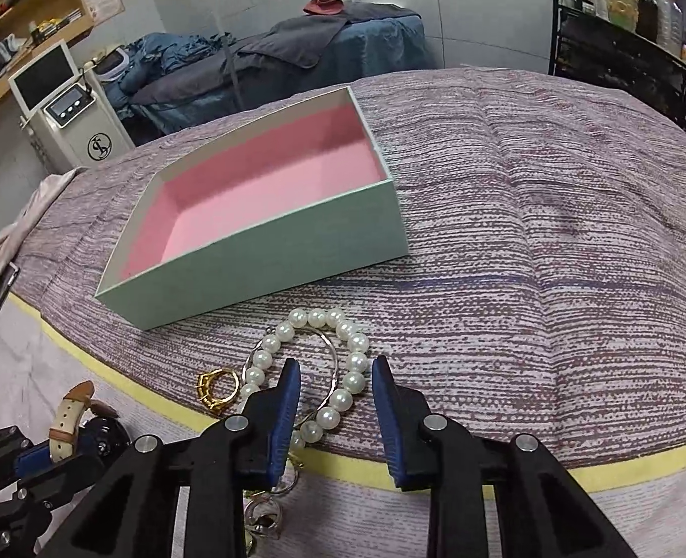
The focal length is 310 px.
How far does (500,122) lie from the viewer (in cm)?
20.6

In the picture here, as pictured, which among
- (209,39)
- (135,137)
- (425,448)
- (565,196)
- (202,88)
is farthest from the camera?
(135,137)

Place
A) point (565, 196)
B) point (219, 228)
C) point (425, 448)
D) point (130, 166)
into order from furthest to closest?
point (130, 166) → point (219, 228) → point (565, 196) → point (425, 448)

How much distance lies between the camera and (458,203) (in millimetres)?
167

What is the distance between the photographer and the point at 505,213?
0.153 metres

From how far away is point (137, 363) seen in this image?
174 millimetres

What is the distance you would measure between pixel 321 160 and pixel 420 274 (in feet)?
0.471

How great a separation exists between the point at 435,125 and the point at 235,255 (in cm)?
18.6

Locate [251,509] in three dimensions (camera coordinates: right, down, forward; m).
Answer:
(-0.039, 0.099, 0.101)

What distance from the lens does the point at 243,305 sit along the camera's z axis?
0.175 metres

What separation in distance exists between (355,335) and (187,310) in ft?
0.361

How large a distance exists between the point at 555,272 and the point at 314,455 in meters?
0.140

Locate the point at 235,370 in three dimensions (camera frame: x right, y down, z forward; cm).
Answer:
(-5.6, 4.8, 14.9)

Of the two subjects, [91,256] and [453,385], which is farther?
[91,256]

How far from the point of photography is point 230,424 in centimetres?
7.0

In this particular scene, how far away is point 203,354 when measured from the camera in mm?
162

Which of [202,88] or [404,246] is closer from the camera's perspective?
[404,246]

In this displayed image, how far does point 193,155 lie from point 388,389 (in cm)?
25.5

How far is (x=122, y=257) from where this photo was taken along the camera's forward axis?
0.187 metres

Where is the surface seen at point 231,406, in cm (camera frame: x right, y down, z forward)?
(-5.6, 6.4, 13.8)

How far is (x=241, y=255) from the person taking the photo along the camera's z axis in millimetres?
144

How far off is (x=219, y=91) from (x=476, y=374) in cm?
110.9
